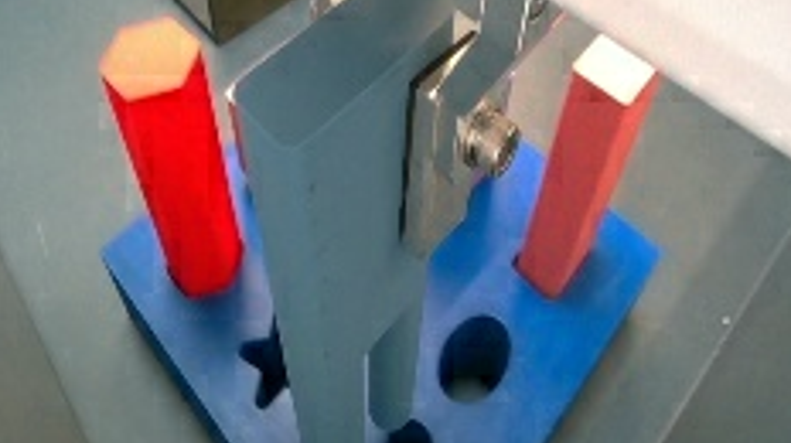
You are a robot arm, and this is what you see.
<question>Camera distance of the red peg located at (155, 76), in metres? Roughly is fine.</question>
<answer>0.21 metres</answer>
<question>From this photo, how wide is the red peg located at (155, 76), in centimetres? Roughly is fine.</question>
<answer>4 centimetres</answer>
